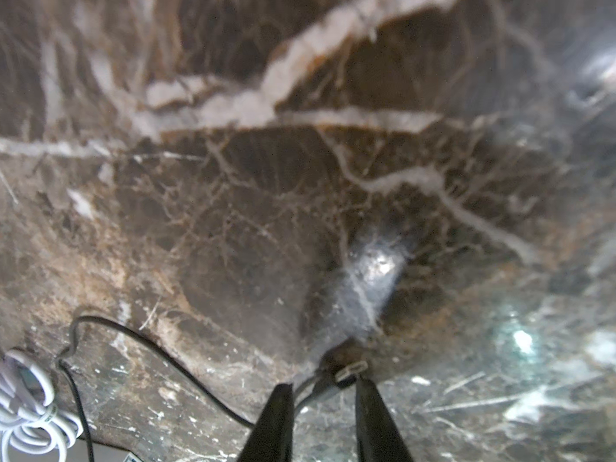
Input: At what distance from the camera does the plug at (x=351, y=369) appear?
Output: About 9.5 centimetres.
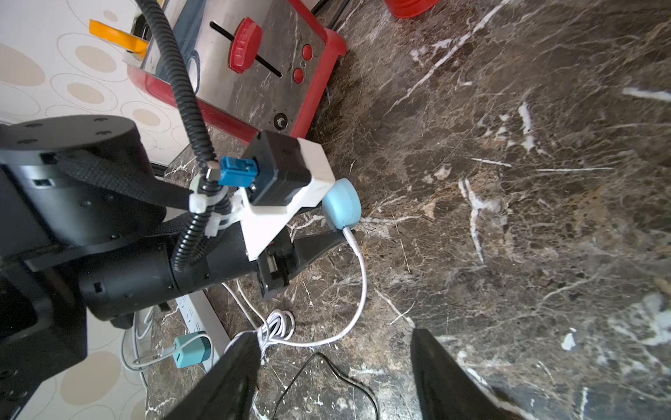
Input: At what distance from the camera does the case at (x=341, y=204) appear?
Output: About 21.3 centimetres.
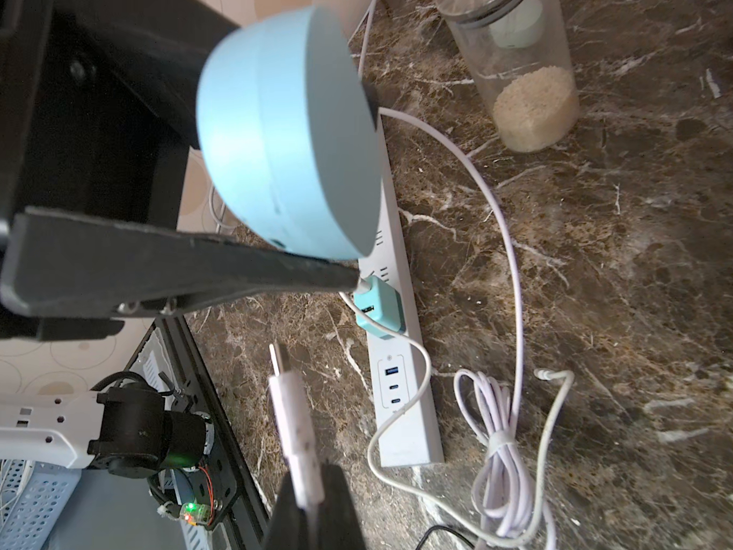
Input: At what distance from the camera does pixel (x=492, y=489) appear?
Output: About 22.3 centimetres.
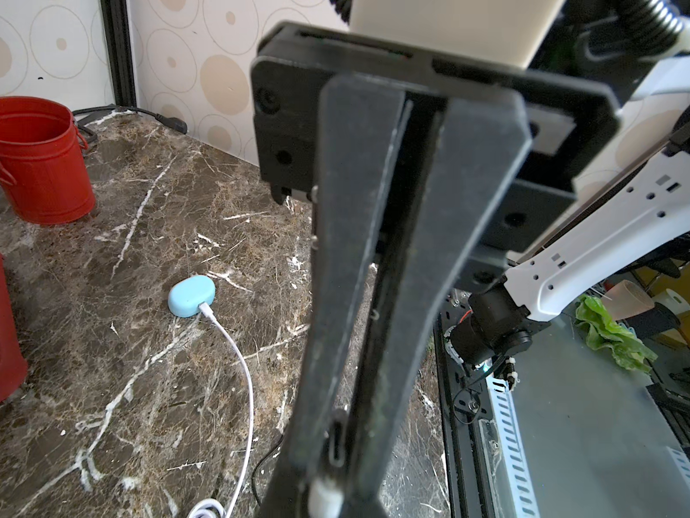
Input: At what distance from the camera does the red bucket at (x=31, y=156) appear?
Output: About 29.3 centimetres.
